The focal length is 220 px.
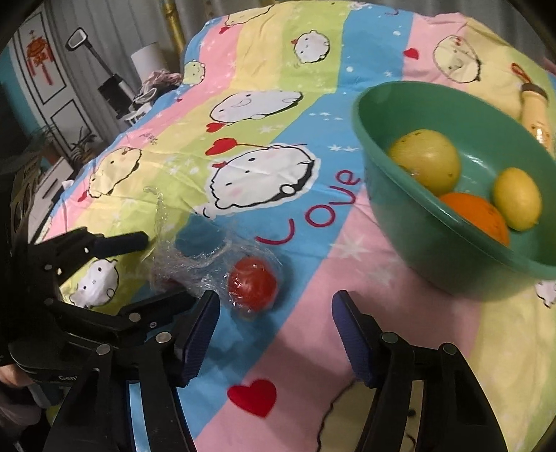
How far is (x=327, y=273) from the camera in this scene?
13.7 cm

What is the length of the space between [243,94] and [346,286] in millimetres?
414

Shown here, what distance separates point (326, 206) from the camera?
172mm

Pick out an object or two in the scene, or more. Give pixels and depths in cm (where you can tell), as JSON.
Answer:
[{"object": "green bowl", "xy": [413, 243], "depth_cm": 10.2}, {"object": "clear plastic bag", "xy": [198, 257]}, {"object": "striped cartoon-print cloth", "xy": [284, 110], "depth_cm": 30.0}, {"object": "lemon", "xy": [517, 198]}, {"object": "large yellow-green fruit", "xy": [425, 160], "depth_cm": 13.1}, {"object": "red tomato-like fruit", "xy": [254, 284], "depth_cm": 11.6}]

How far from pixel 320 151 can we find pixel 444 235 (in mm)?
168

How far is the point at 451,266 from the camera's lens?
8.1 cm

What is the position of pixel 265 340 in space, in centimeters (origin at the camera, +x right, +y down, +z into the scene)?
(-0.7, 6.7, 11.7)

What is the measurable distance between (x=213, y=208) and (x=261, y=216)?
0.048m

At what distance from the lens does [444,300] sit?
0.106 metres

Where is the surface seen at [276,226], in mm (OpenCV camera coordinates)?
(-1, 0, 168)

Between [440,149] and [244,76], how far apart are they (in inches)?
18.00

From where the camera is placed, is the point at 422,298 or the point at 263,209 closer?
the point at 422,298

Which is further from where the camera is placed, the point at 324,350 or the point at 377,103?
the point at 377,103

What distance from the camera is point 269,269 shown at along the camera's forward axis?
0.125 meters

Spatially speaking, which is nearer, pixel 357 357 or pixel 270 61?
pixel 357 357

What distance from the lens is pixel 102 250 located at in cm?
14.0

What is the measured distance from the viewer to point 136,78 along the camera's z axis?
0.992 metres

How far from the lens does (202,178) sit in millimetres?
227
